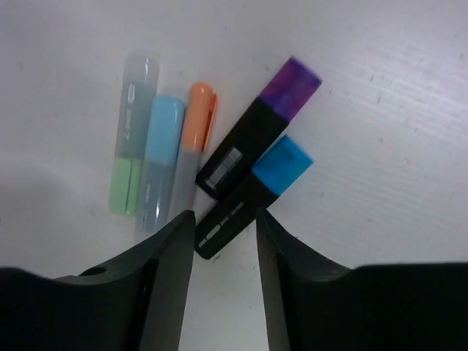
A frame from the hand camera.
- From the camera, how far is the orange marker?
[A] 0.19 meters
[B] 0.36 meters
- A
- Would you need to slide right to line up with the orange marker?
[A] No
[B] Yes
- A
